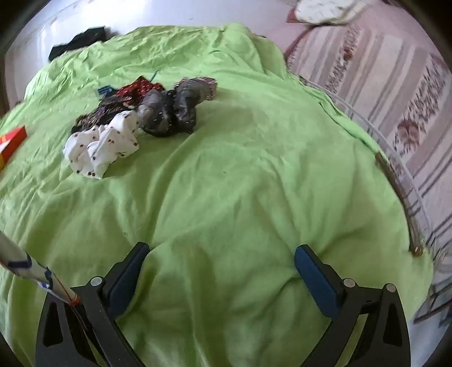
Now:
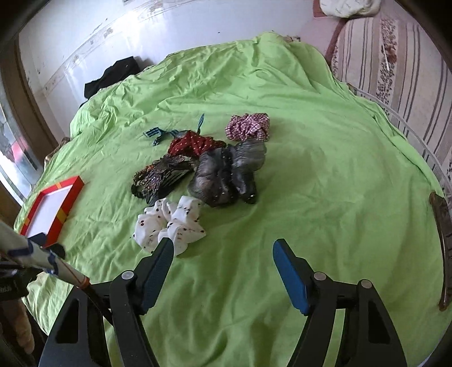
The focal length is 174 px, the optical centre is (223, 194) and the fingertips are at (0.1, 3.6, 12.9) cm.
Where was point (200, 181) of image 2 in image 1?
[141, 108]
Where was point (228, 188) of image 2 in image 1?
[168, 116]
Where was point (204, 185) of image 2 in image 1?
[146, 112]
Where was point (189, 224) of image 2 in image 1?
[125, 130]
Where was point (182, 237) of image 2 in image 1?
[113, 144]
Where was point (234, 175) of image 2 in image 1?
[176, 100]
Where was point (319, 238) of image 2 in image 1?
[260, 167]
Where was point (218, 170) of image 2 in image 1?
[161, 102]
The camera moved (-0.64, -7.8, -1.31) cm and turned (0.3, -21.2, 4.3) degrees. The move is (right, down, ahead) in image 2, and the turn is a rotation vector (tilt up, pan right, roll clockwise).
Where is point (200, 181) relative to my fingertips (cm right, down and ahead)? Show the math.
In image 1: (141, 108)
Lens distortion: too large to triangulate
Depth ~ 20.7 cm
Right of the camera = (x - centre x) * depth / focal length = (200 - 223) * 20.7 / 174 = -2.7 cm
Down from the camera = (y - centre y) * depth / focal length = (181 - 194) * 20.7 / 174 = -1.5 cm
From the fingertips = (right, down, depth) - fingertips = (-2.7, -1.5, 20.7) - (0.1, 3.6, 12.9) = (-2.8, -5.1, 7.8) cm
Between the fingers? no
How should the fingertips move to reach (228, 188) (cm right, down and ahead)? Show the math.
In image 1: (168, 116)
Lens distortion: too large to triangulate
Depth ~ 19.8 cm
Right of the camera = (x - centre x) * depth / focal length = (228 - 223) * 19.8 / 174 = 0.6 cm
Down from the camera = (y - centre y) * depth / focal length = (188 - 194) * 19.8 / 174 = -0.7 cm
From the fingertips = (right, down, depth) - fingertips = (0.6, -0.7, 19.8) - (0.1, 3.6, 12.9) = (0.5, -4.3, 6.9) cm
Between the fingers? no
